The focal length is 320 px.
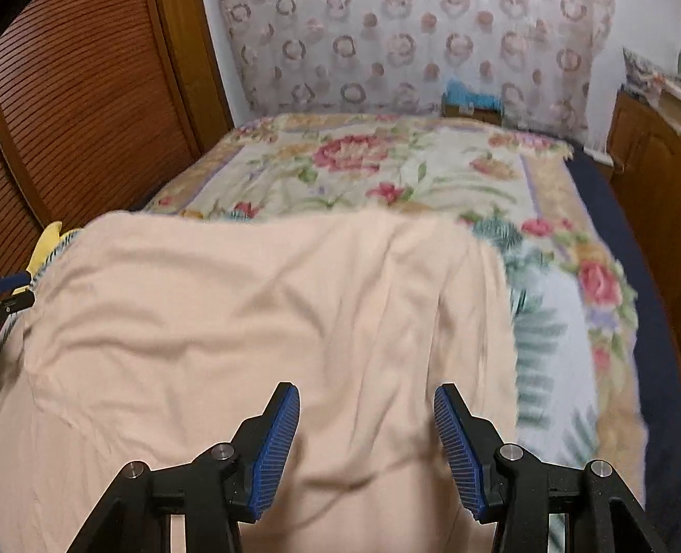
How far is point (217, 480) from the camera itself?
0.063 metres

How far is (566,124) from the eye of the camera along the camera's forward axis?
1.384 metres

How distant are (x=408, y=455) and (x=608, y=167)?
208.3cm

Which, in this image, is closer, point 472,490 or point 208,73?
point 472,490

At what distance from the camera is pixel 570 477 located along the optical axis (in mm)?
58

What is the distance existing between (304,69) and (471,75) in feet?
3.208

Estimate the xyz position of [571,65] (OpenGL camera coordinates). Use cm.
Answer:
(119.7, 120.5, -114.9)

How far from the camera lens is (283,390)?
110mm

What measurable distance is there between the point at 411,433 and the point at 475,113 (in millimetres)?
1859

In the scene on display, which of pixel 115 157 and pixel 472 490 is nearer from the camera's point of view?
pixel 472 490

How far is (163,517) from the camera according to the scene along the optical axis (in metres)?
0.060

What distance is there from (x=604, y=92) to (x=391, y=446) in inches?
82.80

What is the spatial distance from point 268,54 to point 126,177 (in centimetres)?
136.1

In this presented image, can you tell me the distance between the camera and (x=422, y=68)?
1.515m

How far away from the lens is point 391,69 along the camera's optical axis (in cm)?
157.3

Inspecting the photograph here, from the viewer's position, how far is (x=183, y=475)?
0.223 feet

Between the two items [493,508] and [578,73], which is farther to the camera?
[578,73]

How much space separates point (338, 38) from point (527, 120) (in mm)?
1166

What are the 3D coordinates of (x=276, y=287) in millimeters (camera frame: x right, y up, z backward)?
(-34, -6, -173)

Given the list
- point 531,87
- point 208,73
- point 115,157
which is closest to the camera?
point 115,157

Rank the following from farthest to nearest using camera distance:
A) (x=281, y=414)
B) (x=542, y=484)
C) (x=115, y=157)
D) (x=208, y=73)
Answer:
(x=208, y=73)
(x=115, y=157)
(x=281, y=414)
(x=542, y=484)

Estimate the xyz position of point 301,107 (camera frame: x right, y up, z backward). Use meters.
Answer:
(-0.262, 1.093, -1.887)

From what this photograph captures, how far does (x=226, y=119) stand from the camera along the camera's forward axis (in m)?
1.331
